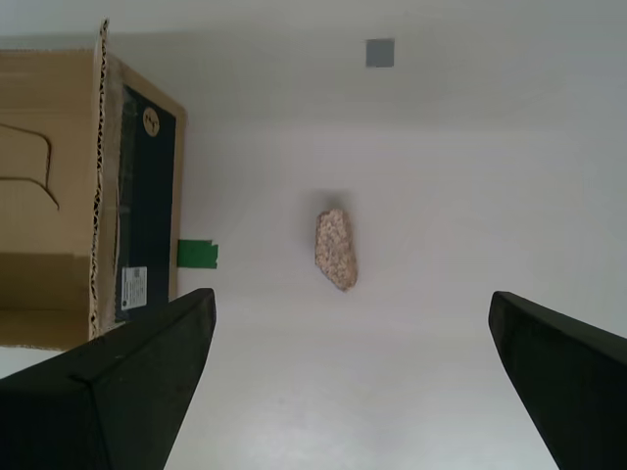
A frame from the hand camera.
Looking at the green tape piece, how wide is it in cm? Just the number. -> 2.5
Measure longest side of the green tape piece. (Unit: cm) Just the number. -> 3.8
